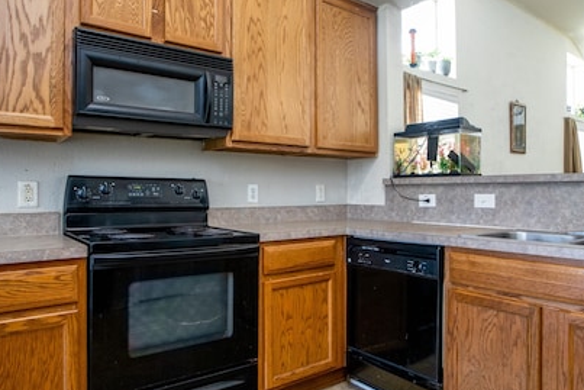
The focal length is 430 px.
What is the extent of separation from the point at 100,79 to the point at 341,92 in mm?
1424

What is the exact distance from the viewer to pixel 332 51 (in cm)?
267

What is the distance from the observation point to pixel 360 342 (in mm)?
2395

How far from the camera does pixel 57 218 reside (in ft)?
6.69

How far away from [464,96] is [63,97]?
154 inches

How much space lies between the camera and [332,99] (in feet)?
8.76

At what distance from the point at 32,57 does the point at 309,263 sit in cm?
154

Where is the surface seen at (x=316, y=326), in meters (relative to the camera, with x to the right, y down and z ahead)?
(0.13, 0.71, 2.32)

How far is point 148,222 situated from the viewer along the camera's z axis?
221 centimetres

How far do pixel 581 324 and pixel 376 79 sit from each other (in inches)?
76.0

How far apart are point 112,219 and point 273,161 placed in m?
1.07

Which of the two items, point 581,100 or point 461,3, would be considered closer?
point 461,3

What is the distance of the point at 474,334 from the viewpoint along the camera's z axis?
72.6 inches

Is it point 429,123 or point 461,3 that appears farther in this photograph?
point 461,3

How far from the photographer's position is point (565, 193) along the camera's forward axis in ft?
6.74

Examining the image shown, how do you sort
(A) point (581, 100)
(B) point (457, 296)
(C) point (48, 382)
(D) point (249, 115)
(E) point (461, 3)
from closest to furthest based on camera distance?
(C) point (48, 382) < (B) point (457, 296) < (D) point (249, 115) < (E) point (461, 3) < (A) point (581, 100)

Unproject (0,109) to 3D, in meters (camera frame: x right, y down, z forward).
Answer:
(-1.11, -0.33, 1.67)

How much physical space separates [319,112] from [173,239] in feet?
4.10

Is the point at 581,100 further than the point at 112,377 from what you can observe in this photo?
Yes

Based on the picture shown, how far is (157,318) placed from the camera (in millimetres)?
1774

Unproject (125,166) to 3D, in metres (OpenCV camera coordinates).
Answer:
(-0.86, -0.15, 2.24)

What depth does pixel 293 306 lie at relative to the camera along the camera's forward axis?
222 cm

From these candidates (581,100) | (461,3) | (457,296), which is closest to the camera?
(457,296)
